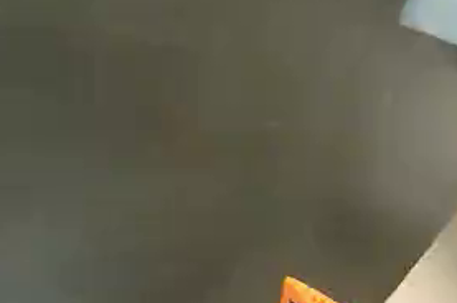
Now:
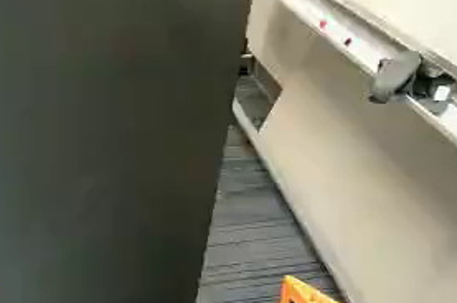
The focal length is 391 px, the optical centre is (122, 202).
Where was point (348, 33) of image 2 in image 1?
out of view
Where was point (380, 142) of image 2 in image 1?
out of view
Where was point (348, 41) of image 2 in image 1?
out of view
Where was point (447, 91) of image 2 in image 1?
out of view
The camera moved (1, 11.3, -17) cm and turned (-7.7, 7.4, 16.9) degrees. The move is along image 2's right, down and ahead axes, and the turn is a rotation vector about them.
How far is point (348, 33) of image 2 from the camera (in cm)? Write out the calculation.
Match in image 1: out of view, so can't triangulate
Depth by eye: about 89.1 cm
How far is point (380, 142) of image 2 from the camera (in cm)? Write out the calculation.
Match in image 1: out of view, so can't triangulate
Depth by eye: about 105.1 cm
